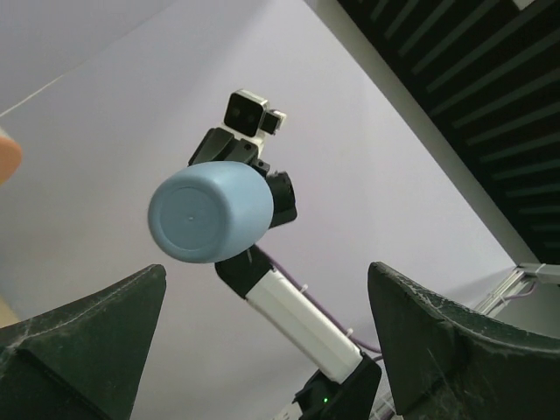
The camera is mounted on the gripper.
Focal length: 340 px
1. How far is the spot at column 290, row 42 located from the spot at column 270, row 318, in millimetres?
around 671 millimetres
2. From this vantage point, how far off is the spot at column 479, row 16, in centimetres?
around 169.7 centimetres
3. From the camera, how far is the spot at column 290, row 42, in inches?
around 32.4 inches
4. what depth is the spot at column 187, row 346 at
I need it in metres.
around 0.733 metres
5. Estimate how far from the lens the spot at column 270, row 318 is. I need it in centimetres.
around 44.1 centimetres
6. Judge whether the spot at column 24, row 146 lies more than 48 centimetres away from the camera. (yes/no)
yes
